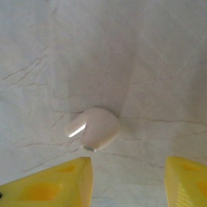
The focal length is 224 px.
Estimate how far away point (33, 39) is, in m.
0.10
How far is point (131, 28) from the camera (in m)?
0.08
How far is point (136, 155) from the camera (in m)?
0.10
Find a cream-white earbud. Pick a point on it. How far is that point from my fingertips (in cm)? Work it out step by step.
Where the fingertips would meet: pixel (127, 168), depth ≈ 9.3 cm
Cream-white earbud: pixel (93, 128), depth ≈ 9.8 cm
Ahead = object depth - fingertip depth = 9.8 - 9.3 = 0.5 cm
Right of the fingertips ≈ -1.5 cm
Down from the fingertips ≈ -1.5 cm
Straight-line distance = sqrt(ahead^2 + right^2 + down^2) = sqrt(0.5^2 + (-1.5)^2 + (-1.5)^2) = 2.2 cm
